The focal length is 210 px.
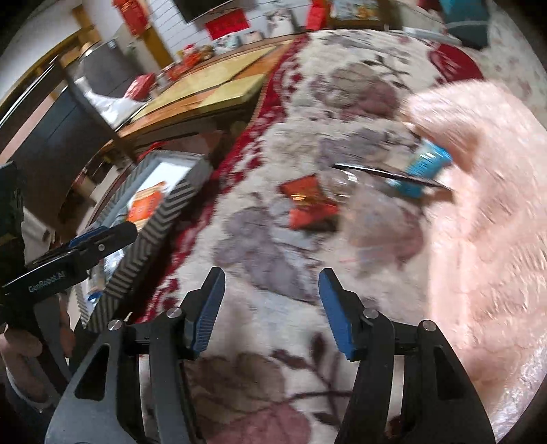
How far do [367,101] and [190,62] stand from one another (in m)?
2.278

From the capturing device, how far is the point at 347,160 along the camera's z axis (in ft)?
0.855

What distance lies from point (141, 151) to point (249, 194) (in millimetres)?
992

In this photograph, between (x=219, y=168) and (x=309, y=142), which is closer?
(x=309, y=142)

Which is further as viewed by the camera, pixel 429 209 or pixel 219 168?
pixel 219 168

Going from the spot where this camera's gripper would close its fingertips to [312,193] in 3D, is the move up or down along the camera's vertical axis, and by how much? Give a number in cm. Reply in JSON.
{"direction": "up", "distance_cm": 6.7}

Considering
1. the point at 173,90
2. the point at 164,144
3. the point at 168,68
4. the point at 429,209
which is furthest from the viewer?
the point at 168,68

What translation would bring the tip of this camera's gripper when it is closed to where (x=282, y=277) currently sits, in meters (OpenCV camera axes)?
(0.009, 0.013, 0.058)

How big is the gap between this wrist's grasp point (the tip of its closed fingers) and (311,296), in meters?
0.065

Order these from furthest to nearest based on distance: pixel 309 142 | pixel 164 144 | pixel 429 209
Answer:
pixel 164 144 → pixel 309 142 → pixel 429 209

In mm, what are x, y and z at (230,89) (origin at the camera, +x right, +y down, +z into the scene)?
(-121, -397, 526)

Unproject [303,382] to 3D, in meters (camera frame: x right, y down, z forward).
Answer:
(0.028, 0.138, 0.142)

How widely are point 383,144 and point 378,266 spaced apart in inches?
7.41

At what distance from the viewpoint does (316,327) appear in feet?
0.548

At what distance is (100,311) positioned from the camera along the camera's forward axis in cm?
20.5

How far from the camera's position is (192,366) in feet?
0.566

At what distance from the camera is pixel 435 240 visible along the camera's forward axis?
16.0 cm

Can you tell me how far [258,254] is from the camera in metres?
0.207

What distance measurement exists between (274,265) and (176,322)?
0.130 m

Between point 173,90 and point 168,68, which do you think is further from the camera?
point 168,68

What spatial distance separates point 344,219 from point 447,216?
0.376 ft

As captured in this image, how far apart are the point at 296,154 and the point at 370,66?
0.801ft

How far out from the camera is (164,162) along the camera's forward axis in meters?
0.409

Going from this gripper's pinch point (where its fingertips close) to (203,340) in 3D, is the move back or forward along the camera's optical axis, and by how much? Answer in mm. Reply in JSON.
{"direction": "back", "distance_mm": 52}

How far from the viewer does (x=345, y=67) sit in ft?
0.994

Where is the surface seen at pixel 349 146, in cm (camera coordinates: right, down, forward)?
(11.3, -11.2, 27.5)

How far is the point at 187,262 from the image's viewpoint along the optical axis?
25.1 cm
